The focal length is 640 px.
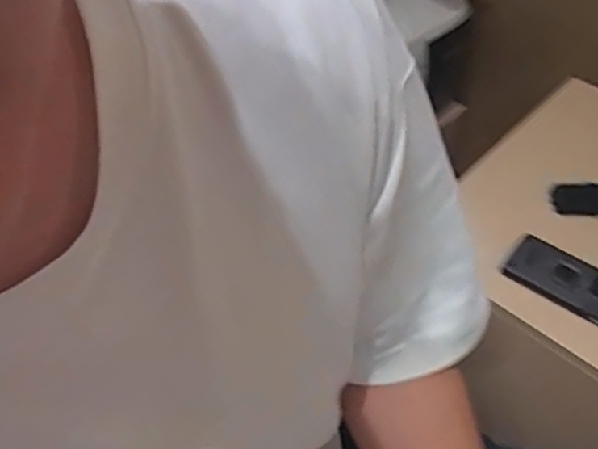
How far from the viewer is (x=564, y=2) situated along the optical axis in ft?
3.99

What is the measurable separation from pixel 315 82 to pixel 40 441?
0.572 ft

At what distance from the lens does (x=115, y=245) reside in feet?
0.75

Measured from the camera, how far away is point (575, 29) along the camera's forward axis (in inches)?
47.61

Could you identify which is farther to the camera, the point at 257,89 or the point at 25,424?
the point at 257,89

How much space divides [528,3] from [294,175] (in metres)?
1.18

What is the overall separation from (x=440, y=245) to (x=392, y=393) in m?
0.12

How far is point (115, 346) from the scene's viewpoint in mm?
239

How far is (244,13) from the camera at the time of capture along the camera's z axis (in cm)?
25.1

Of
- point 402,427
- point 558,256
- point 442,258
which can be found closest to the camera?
point 442,258

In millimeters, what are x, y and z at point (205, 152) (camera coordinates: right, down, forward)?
(-36, -28, 245)

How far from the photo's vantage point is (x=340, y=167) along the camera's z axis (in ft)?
0.96

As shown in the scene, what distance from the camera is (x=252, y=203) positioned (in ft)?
0.87

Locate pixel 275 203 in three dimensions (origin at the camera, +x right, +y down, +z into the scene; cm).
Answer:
(-1.0, -0.9, 27.1)

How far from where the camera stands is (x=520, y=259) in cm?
87.8

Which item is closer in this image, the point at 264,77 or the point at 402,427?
the point at 264,77

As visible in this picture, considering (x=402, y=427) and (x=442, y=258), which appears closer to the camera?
(x=442, y=258)

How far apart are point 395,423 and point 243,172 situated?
27.1 centimetres

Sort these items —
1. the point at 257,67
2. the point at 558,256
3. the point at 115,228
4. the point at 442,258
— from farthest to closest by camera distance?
the point at 558,256 > the point at 442,258 > the point at 257,67 > the point at 115,228

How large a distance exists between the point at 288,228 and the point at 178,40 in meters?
0.09

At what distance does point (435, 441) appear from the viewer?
0.45 m

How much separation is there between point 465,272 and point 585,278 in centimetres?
48.4

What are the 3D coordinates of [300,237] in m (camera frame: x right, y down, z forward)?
(0.001, 0.006, 0.287)
